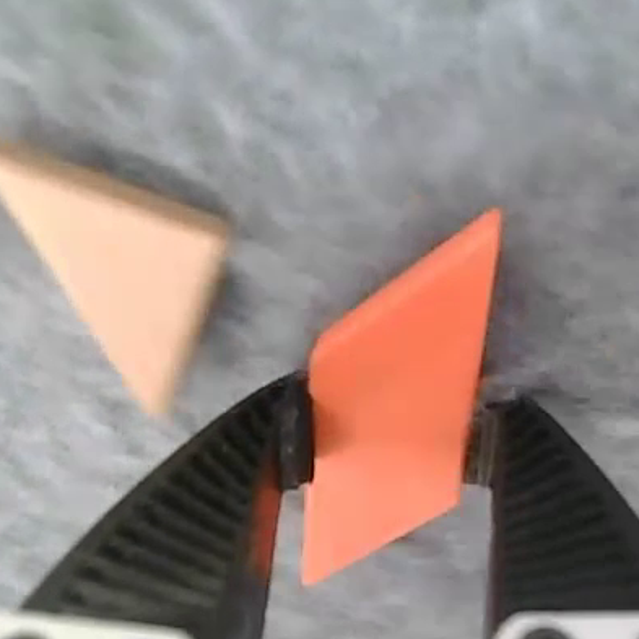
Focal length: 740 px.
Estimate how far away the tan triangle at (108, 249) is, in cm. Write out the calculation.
Actual size ≈ 2.1 cm
Opposite edges: (59, 283), (179, 202)
Size in pixels = √((179 - 59)² + (283 - 202)²) = 145 px
Depth = focal length · actual size / size in pixels = 740 · 2.1 / 145 = 10.7 cm
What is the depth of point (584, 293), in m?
0.12
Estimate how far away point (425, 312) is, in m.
0.11
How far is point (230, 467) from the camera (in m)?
0.10
